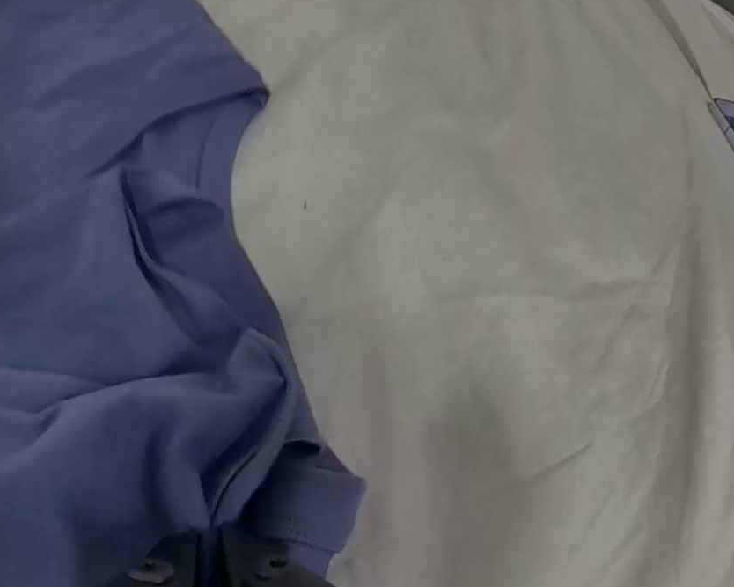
(1) Is the spot at (495, 414) more in the foreground than the spot at (453, 561)?
(A) No (B) Yes
Solution: A
(2) Find the depth of the spot at (277, 407).
(A) 4.2 cm (B) 7.6 cm (C) 13.8 cm
Solution: C
(3) Am I right that the spot at (352, 545) is closer to the camera than the spot at (149, 95), or not?
(A) Yes (B) No
Solution: A
